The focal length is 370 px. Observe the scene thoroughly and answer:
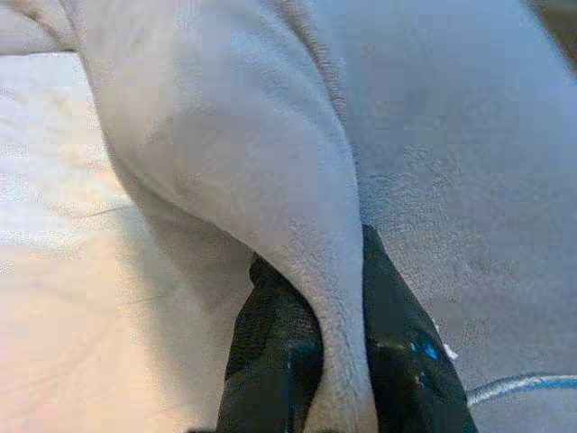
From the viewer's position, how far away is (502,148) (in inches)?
3.86

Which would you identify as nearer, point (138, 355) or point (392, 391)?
point (392, 391)

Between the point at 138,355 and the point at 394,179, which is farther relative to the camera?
the point at 138,355

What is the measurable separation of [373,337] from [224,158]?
0.128 ft

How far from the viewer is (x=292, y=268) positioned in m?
0.060

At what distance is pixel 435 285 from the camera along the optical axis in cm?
9.4

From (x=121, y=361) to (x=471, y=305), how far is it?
0.259 m

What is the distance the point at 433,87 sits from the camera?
0.100 meters

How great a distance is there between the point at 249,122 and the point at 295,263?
2.7 cm

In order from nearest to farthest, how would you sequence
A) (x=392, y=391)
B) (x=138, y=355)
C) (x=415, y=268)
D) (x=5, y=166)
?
(x=392, y=391) < (x=415, y=268) < (x=138, y=355) < (x=5, y=166)

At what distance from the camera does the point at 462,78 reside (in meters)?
0.101

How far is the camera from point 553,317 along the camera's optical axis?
9.0 centimetres

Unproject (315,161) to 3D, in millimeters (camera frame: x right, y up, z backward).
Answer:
(4, 10, -66)

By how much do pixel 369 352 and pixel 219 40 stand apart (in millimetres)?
72

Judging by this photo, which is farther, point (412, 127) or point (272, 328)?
point (412, 127)

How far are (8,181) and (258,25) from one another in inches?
18.02

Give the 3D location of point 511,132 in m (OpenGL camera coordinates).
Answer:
(0.059, 0.023, -0.099)

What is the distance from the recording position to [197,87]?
7.4 cm

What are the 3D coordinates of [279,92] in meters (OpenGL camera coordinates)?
(-0.003, 0.025, -0.074)

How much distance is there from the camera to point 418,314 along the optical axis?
62mm

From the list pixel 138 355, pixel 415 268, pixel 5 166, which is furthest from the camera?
pixel 5 166

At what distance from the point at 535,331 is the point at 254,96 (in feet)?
0.283

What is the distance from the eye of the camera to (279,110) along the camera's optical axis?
7.1 cm
